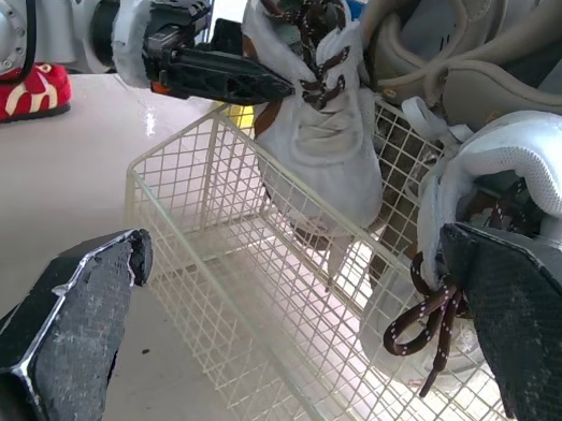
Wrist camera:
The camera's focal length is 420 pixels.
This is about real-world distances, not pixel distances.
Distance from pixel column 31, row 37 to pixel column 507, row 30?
Taking depth into account, pixel column 507, row 30 and pixel column 31, row 37 are 27.3 cm apart.
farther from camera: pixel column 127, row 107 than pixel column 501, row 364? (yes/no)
yes
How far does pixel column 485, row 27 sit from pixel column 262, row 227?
Measured point to point, pixel column 262, row 227 and pixel column 485, row 27 are 24.8 cm apart.
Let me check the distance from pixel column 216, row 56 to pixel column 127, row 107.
The vector from pixel column 216, row 56 to pixel column 127, row 107 has a length of 36.4 cm.
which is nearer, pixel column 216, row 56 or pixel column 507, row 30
Looking at pixel column 216, row 56 and pixel column 507, row 30, what sits nearer the lens is pixel column 507, row 30.
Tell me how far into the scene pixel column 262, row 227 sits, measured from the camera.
From the lens, pixel column 262, row 227 is about 40.0 cm away.
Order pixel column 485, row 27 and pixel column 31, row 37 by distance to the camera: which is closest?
Looking at pixel column 485, row 27 and pixel column 31, row 37, what sits nearer the lens is pixel column 485, row 27.
